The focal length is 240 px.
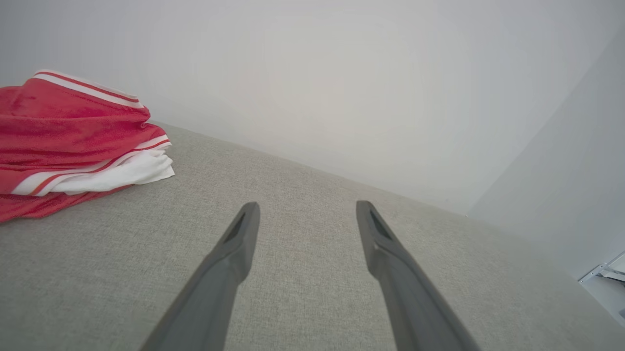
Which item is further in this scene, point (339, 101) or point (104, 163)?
point (339, 101)

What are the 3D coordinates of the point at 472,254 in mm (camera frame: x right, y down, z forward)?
(246, 133, 369)

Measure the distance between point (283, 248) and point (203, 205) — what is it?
103 millimetres

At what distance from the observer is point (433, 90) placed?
0.58 meters

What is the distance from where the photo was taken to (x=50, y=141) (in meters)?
0.20

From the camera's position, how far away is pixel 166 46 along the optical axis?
48.6 centimetres

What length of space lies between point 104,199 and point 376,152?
56.6 centimetres

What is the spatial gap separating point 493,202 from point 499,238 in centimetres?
41.5

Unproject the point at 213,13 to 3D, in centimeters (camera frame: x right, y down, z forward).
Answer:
(-19.5, -30.2, 46.2)

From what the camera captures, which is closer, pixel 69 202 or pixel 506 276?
pixel 69 202

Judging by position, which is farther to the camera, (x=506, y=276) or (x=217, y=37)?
(x=217, y=37)

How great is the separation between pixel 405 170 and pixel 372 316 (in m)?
0.52

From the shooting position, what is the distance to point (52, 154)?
204 mm

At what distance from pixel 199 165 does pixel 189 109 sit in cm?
28.0

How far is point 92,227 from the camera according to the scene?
0.21 m

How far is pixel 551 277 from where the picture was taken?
1.333 ft

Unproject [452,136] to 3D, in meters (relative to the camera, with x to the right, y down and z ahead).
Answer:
(0.377, -0.088, 0.653)

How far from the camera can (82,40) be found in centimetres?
47.0

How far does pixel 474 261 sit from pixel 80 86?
531mm

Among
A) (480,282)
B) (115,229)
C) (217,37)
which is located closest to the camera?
(115,229)

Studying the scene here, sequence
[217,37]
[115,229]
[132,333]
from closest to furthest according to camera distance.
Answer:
1. [132,333]
2. [115,229]
3. [217,37]

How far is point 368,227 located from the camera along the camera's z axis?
0.280ft

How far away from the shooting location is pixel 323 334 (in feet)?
0.65
